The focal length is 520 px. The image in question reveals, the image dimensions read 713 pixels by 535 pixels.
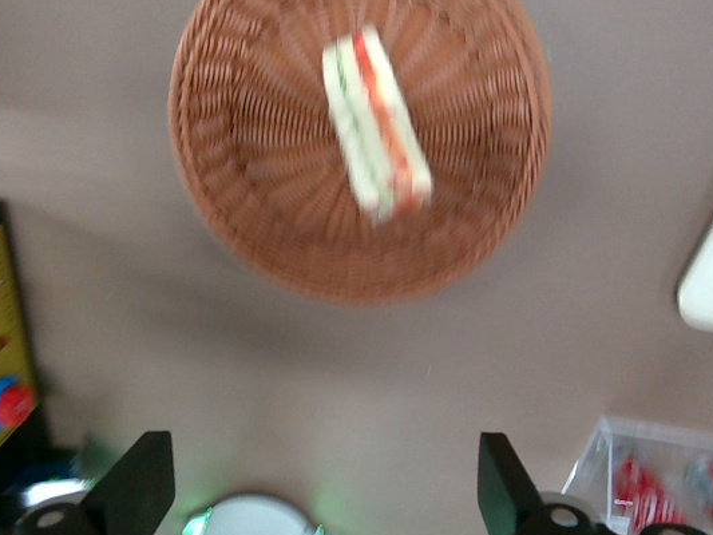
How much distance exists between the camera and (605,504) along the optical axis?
0.569m

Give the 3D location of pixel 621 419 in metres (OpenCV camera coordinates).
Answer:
(0.297, 0.170, 0.570)

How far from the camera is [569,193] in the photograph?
0.462 m

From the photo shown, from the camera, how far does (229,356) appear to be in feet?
1.877

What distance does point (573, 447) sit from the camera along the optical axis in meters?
0.594

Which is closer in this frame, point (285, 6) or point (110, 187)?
point (285, 6)

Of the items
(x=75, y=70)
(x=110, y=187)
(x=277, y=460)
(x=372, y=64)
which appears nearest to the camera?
(x=372, y=64)

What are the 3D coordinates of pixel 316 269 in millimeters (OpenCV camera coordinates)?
(-36, 2, 472)

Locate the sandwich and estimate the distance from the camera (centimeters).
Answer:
(376,121), 36.0 centimeters

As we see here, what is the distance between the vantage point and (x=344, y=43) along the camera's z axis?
400 mm

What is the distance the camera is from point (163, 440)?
0.144 metres

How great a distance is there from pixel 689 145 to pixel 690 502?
415 millimetres

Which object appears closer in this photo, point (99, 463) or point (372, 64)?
point (372, 64)

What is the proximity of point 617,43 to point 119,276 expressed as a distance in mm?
505

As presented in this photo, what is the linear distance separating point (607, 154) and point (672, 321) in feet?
0.637

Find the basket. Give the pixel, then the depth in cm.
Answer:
[244,159], 46.4 cm

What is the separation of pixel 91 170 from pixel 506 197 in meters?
0.378

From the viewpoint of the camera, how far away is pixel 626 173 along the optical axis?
0.450 metres

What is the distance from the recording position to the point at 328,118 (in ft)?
1.436
